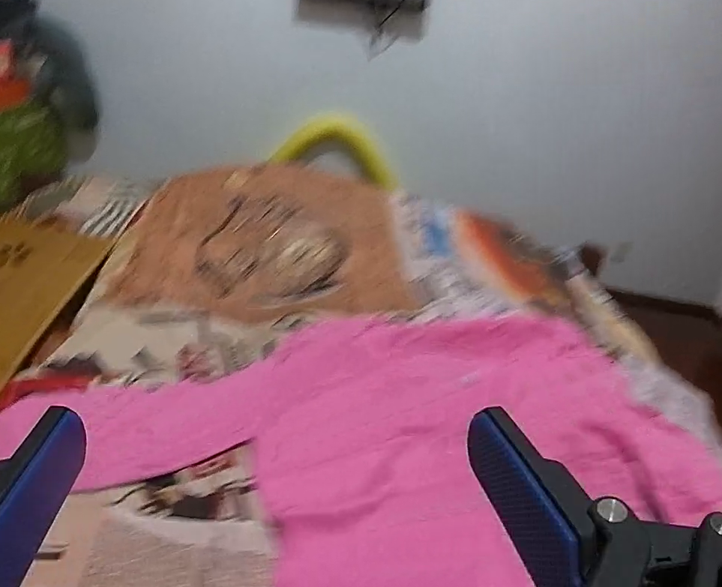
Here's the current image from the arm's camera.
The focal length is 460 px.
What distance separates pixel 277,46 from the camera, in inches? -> 52.2 in
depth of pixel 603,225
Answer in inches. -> 67.5 in
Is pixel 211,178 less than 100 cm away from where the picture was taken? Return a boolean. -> true
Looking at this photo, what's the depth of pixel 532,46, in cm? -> 134.1 cm
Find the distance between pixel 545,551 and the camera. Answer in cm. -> 7.9 cm
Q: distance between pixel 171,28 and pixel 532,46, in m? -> 1.225 m
